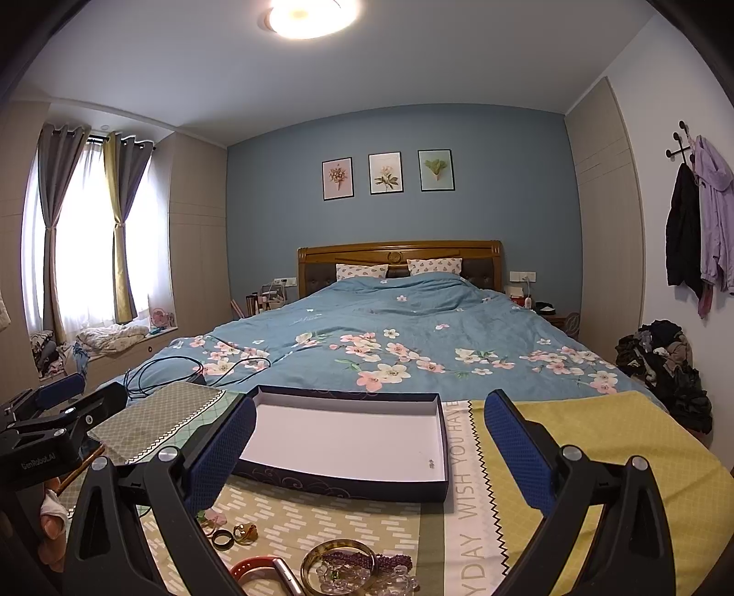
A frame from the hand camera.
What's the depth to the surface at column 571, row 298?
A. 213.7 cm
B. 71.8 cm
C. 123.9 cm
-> A. 213.7 cm
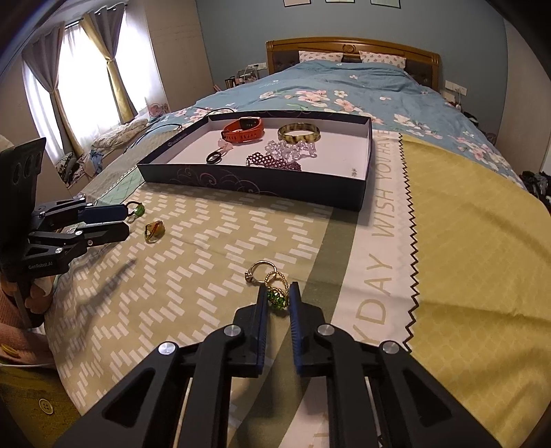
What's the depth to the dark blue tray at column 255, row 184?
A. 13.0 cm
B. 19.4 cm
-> B. 19.4 cm
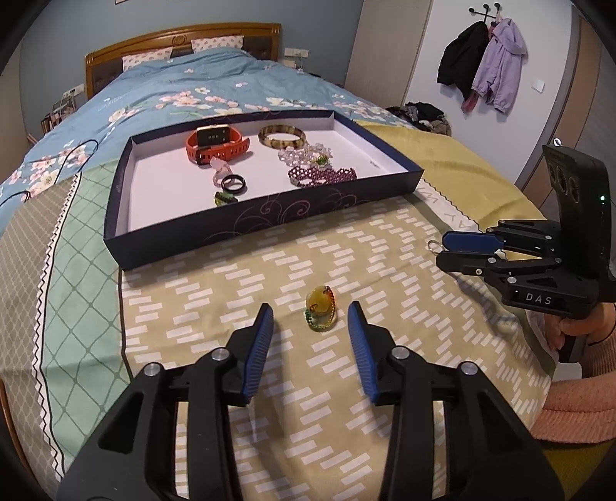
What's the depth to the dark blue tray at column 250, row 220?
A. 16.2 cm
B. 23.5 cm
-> A. 16.2 cm
